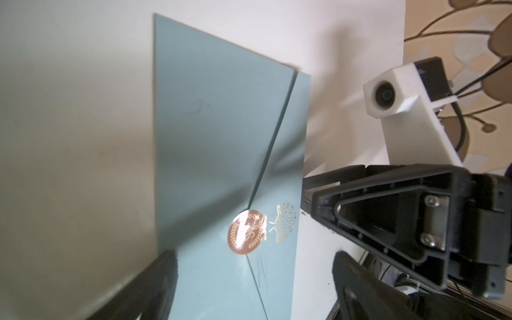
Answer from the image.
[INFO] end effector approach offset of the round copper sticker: 28 mm
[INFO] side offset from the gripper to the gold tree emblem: right 25 mm
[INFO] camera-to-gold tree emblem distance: 151 mm
